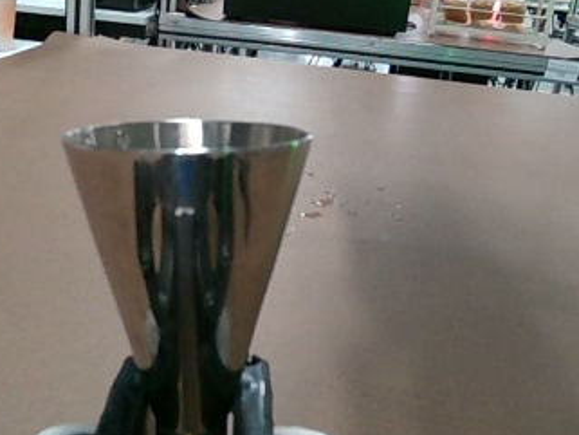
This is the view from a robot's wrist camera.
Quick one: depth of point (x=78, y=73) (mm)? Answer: I'd estimate 922 mm.
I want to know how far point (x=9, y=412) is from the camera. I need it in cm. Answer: It's about 27.7 cm away.
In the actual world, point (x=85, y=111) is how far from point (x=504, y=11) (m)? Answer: It's about 1.636 m.
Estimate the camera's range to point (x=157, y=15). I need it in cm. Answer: It's roughly 177.5 cm from the lens.
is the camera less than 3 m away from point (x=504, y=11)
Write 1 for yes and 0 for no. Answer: 1
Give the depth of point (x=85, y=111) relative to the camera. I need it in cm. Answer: Maybe 73.6 cm.
